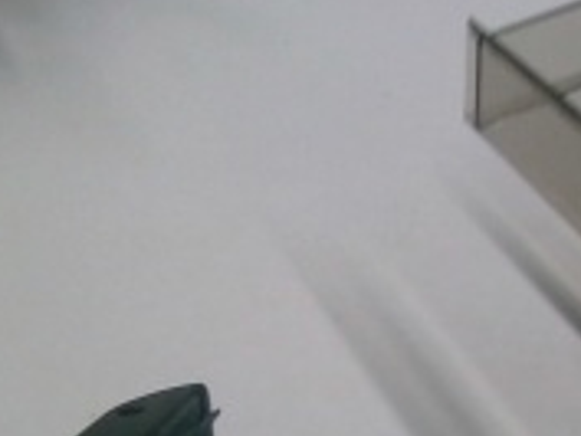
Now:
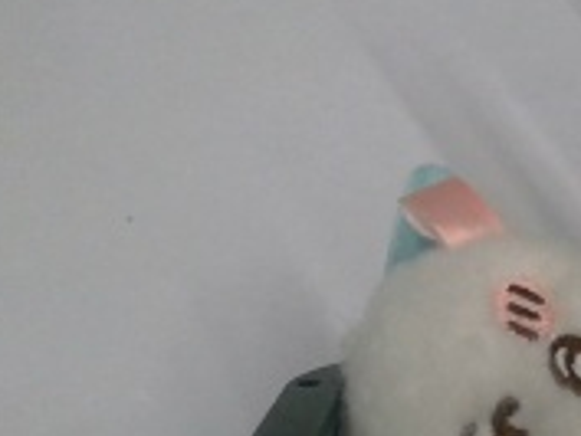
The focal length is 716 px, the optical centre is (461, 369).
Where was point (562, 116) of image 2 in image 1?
[449, 298]
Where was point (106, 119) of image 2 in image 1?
[79, 335]
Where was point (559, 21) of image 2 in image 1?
[449, 219]
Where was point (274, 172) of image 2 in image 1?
[210, 366]
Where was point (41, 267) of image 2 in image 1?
out of view
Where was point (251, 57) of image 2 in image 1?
[196, 274]
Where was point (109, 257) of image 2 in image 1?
out of view
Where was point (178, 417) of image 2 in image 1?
out of view
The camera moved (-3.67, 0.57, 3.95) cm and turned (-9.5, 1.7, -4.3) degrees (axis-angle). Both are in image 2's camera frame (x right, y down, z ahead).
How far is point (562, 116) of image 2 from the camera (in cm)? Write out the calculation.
Same point in image 1: (449, 298)
Lens distortion: small
Without the rotation = (449, 298) rotated by (9.5, -1.7, 4.3) degrees = (437, 173)
Shift in x = 437 - 562 = -125 px
Pixels from centre = 437 - 461 = -24 px
Depth = (focal length · move right - pixels from centre · move ahead) / shift = (716 · (-3.67) - (-24) · 3.95) / (-125) = (-2627.72 - (-94.8)) / (-125) = -2532.92 / (-125) = 20.3 cm
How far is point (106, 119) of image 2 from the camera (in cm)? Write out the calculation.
Same point in image 1: (79, 335)
Lens distortion: small
Without the rotation = (79, 335) rotated by (9.5, -1.7, 4.3) degrees = (49, 181)
Shift in y = 181 - 119 = 62 px
Pixels from centre = 181 - 369 = -188 px
Depth = (focal length · move down - pixels from centre · move ahead) / shift = (716 · 0.57 - (-188) · 3.95) / 62 = (408.12 - (-742.6)) / 62 = 1150.72 / 62 = 18.6 cm
